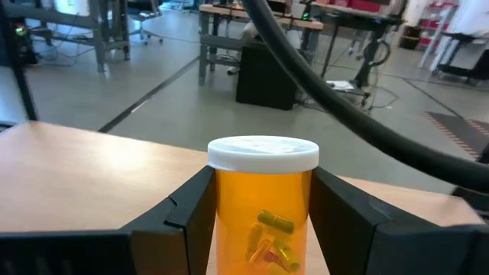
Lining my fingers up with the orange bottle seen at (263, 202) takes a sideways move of 0.3 centimetres left.
